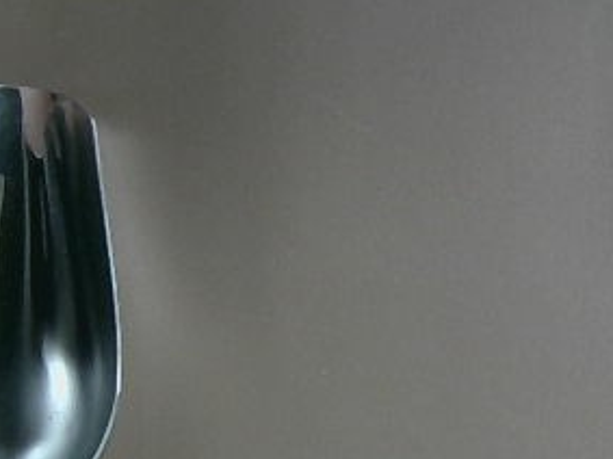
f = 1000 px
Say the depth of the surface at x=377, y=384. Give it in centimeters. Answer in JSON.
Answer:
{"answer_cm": 33.9}
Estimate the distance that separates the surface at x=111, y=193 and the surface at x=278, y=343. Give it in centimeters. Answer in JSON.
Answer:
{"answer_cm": 7.4}
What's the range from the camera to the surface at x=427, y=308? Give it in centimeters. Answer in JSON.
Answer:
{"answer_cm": 33.9}
